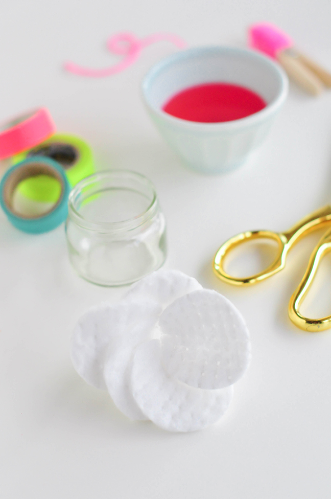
the stack of cotton pads camera depth: 44.3 cm
pixel [30, 95] camera range: 65.9 cm
Euclidean the curled pink string near [125, 50]–the neon green tape roll near [66, 158]: 15.9 cm
closest to lens, the glass jar near [115, 227] or the curled pink string: the glass jar
measured distance pixel [22, 26] to the bowl rim near [226, 123]: 30.8 cm
the bowl rim near [226, 123] z-depth: 51.7 cm
distance from camera to pixel [75, 2]: 75.8 cm
far object pixel [228, 408] vs the neon green tape roll near [66, 158]: the neon green tape roll near [66, 158]
